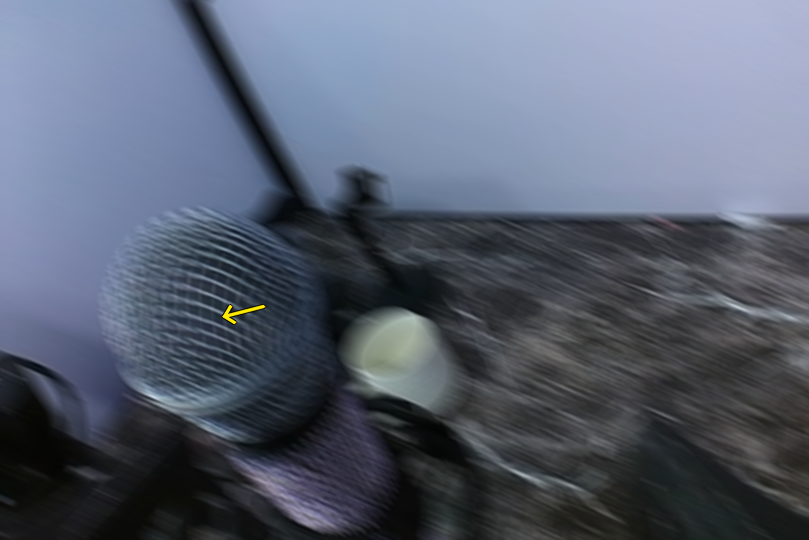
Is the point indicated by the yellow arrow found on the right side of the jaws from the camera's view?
no

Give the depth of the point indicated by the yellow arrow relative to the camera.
11.0 cm, roughly.

